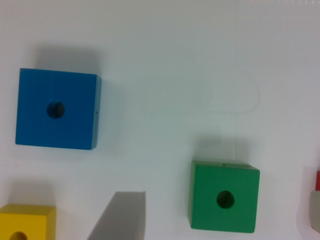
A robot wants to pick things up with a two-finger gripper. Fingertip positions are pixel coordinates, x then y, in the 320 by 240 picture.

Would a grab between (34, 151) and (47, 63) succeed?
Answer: Yes

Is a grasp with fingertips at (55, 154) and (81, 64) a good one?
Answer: Yes

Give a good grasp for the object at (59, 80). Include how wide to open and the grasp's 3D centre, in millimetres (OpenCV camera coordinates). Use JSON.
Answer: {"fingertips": [[15, 105], [111, 113]], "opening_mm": 89, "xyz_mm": [-92, -9, 291]}

